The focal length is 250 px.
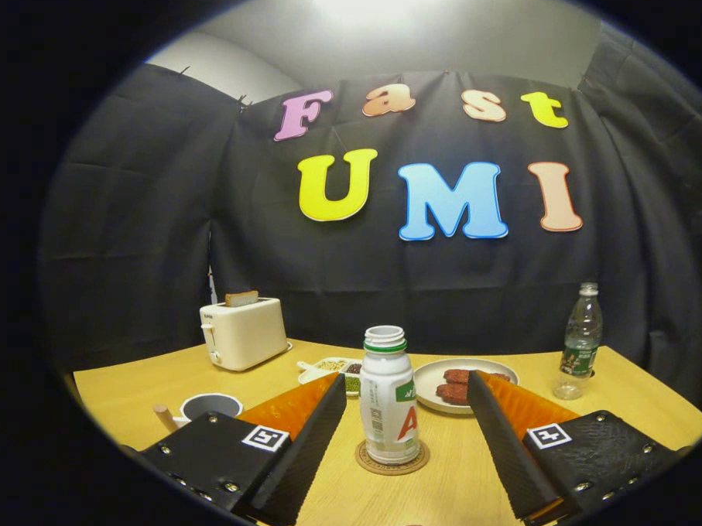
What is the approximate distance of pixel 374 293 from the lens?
74.3 cm

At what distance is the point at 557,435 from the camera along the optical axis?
0.140ft

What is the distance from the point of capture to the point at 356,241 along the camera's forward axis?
0.769m

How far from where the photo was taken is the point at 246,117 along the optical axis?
100.9cm

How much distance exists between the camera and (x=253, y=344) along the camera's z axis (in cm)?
53.6

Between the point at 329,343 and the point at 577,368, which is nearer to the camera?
the point at 577,368

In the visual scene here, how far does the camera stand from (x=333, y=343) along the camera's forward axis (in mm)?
788

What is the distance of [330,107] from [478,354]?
3.789ft

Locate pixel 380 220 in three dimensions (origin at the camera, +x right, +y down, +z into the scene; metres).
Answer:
(0.084, -0.145, 0.745)

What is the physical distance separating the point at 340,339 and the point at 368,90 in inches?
42.44

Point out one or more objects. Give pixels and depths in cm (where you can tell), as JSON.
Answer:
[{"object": "dark cup", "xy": [210, 406]}, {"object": "wooden table", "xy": [633, 416]}, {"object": "white bottle", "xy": [388, 402], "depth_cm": 18.0}, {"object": "cream toaster", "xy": [243, 332], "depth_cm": 51.8}, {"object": "round cork coaster", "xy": [393, 462], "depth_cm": 18.4}, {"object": "white plate", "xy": [434, 375], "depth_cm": 42.5}]

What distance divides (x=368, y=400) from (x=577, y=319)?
331 millimetres

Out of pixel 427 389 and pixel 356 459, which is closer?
pixel 356 459

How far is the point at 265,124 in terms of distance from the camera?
3.134 ft

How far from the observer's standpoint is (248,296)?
60.5 centimetres

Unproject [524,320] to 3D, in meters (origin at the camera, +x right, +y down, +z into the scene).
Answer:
(0.489, 0.189, 0.585)

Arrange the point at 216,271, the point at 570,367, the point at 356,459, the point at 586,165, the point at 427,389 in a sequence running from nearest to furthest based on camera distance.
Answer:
the point at 356,459, the point at 570,367, the point at 427,389, the point at 586,165, the point at 216,271

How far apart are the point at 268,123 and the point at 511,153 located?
1.003 m
